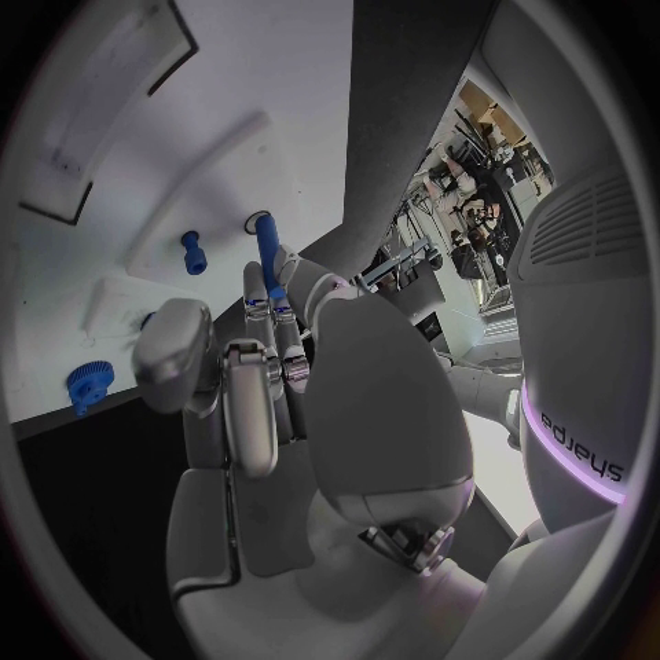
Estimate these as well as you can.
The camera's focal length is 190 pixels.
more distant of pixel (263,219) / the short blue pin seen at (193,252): pixel (263,219)
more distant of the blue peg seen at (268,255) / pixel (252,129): blue peg seen at (268,255)
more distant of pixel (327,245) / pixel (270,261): pixel (327,245)
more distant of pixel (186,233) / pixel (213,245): pixel (213,245)
